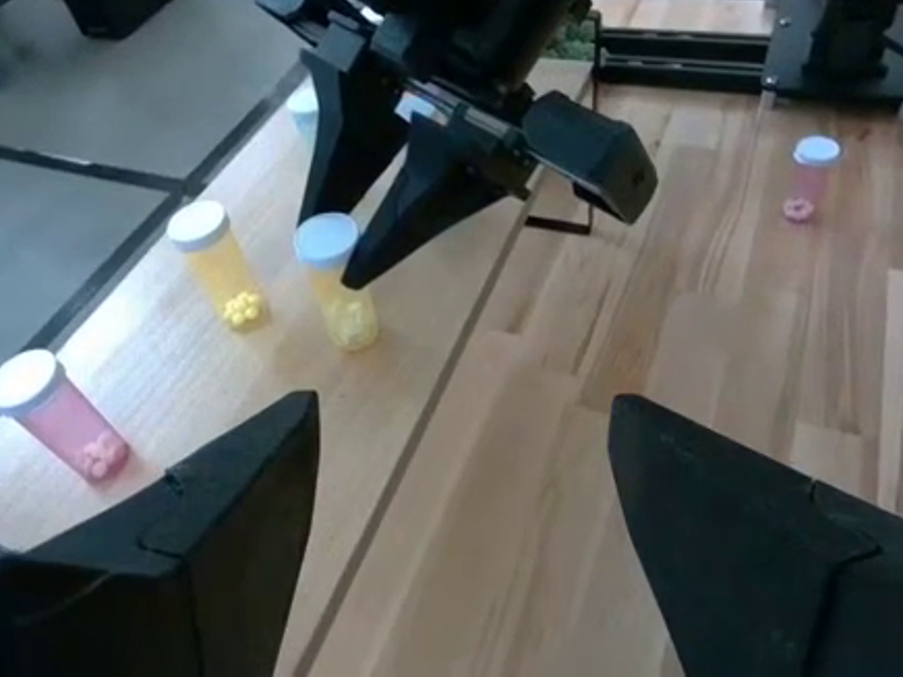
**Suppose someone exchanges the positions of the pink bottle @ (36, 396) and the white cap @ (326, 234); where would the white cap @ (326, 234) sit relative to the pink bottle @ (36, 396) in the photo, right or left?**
left

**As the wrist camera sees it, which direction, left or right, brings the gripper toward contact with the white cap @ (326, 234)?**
left

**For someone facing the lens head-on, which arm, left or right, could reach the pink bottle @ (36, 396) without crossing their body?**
right

